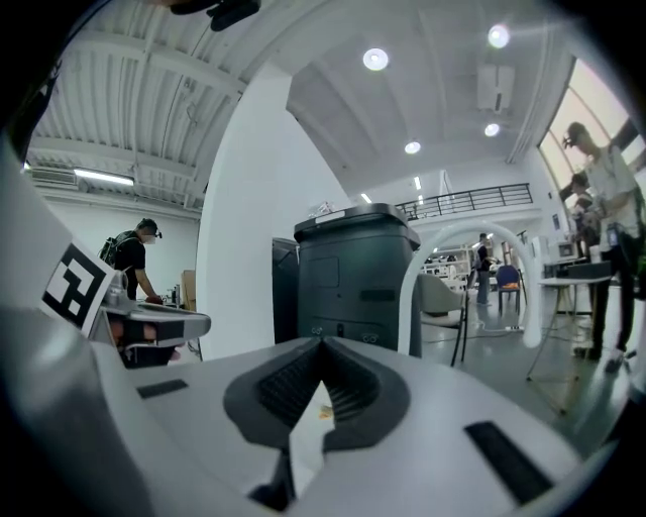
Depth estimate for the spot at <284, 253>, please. Maybe 0.979 m.
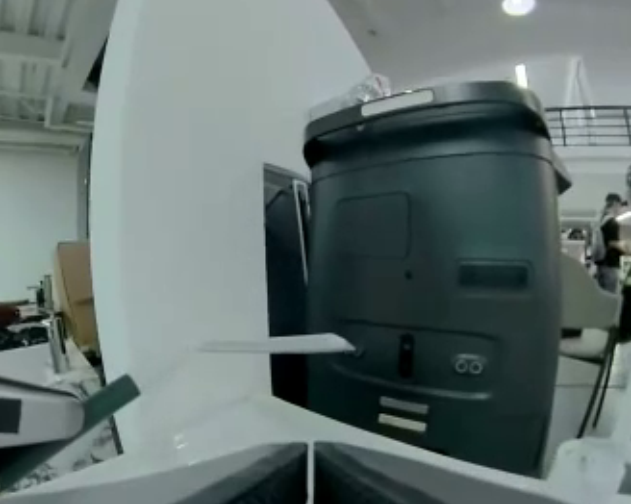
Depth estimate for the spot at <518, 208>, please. Maybe 0.434 m.
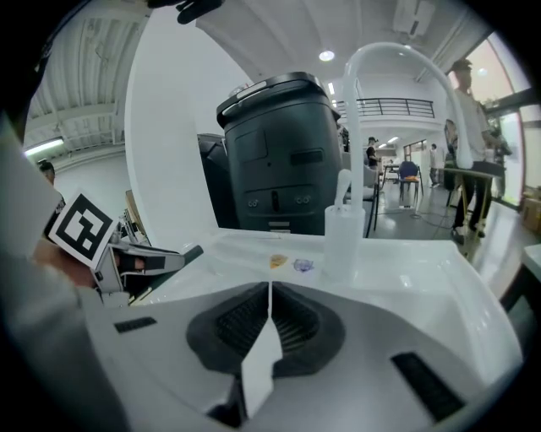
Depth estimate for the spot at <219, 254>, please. Maybe 0.319 m.
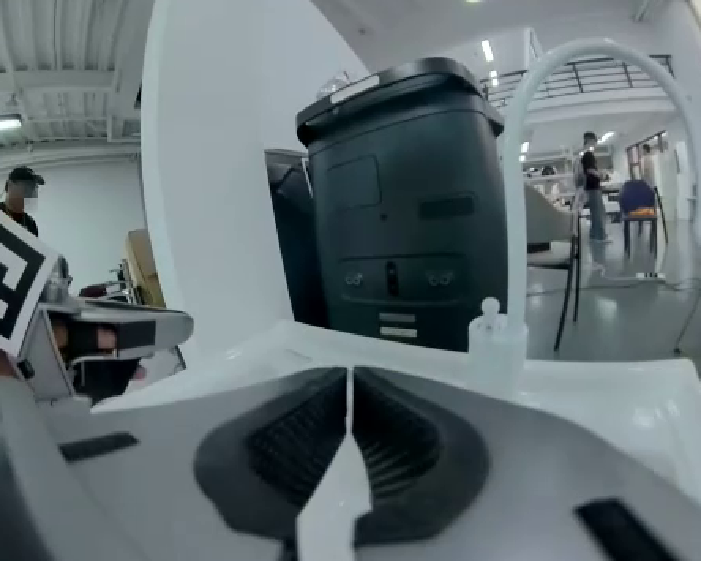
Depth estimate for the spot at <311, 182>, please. Maybe 0.681 m.
